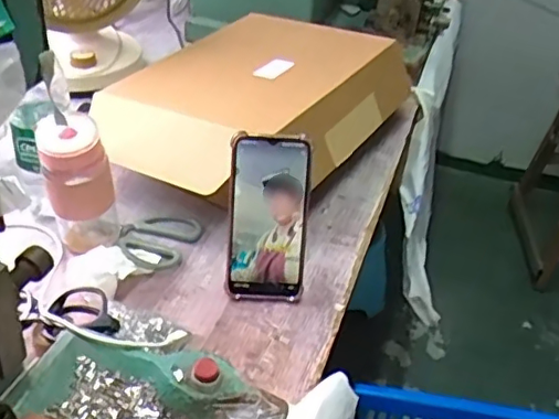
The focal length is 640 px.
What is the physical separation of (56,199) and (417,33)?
30.65 inches

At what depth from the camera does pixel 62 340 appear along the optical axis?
1.644ft

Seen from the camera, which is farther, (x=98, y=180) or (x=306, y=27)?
(x=306, y=27)

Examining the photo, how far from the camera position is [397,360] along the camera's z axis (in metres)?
1.625

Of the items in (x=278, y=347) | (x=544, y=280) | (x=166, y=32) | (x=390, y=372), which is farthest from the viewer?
(x=544, y=280)

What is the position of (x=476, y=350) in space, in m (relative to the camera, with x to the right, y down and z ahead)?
(0.512, 0.366, 1.656)

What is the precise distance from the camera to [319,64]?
3.414 ft

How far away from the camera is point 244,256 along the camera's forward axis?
64.6 cm

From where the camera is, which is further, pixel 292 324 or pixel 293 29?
pixel 293 29

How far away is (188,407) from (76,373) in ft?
0.302

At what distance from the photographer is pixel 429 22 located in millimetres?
1182

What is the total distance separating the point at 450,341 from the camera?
165.0 centimetres

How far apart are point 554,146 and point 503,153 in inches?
19.33

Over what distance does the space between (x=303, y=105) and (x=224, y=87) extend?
14.0 cm

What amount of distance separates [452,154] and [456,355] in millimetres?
921

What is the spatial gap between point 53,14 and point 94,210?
0.457 metres

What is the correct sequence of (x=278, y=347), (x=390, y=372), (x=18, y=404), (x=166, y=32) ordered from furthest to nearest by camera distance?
(x=390, y=372) > (x=166, y=32) > (x=278, y=347) > (x=18, y=404)

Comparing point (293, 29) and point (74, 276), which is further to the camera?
point (293, 29)

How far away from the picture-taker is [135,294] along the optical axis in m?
0.647

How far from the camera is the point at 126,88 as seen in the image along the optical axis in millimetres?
1128

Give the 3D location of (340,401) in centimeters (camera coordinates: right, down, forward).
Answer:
(5.4, 17.1, 56.3)

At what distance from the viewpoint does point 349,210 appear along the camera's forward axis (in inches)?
31.80

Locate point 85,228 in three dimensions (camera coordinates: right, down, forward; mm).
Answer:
(-220, 22, 717)
